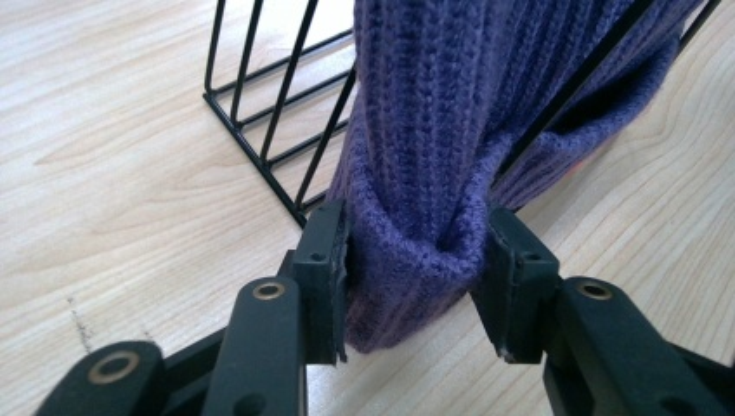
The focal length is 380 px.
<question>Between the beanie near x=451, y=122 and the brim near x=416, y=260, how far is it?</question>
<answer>27mm</answer>
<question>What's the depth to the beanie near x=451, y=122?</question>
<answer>67mm</answer>
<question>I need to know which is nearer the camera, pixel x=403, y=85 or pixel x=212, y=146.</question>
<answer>Pixel x=403, y=85</answer>
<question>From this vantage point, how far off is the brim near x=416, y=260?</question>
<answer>73mm</answer>
